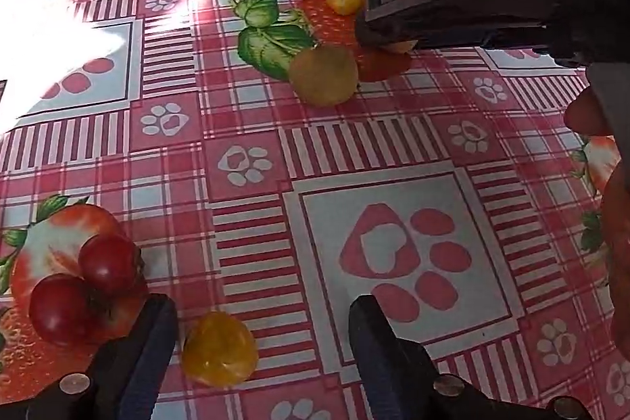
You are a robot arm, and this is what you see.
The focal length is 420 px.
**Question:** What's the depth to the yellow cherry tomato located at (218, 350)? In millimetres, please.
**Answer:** 105 millimetres

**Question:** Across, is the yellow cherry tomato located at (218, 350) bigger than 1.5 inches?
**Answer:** No

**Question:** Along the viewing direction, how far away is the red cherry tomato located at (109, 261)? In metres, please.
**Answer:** 0.116 metres

